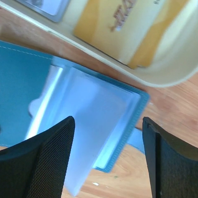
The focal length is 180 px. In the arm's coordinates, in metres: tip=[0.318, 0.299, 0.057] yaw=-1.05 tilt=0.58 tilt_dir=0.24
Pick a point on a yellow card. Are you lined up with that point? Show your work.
Yellow card: at (119, 29)
Where the gripper would land: (104, 109)
Offset right in the picture ≈ 0.014 m
Offset up in the picture ≈ 0.074 m
Picture right, in the arm's axes = (cos(yaw), sin(yaw)) = (cos(-1.05), sin(-1.05)) = (0.498, -0.867)
Picture up, in the arm's axes = (-sin(yaw), cos(yaw)) = (0.867, 0.498)
Move = offset right × picture right + offset up × picture up = 0.014 × (0.498, -0.867) + 0.074 × (0.867, 0.498) = (0.071, 0.025) m
New position = tip + move = (0.318, 0.299) + (0.071, 0.025) = (0.389, 0.324) m
Distance to move = √(0.071² + 0.025²) = 0.075 m
Lined up (within 0.02 m)? 0.075 ≥ 0.02, so no
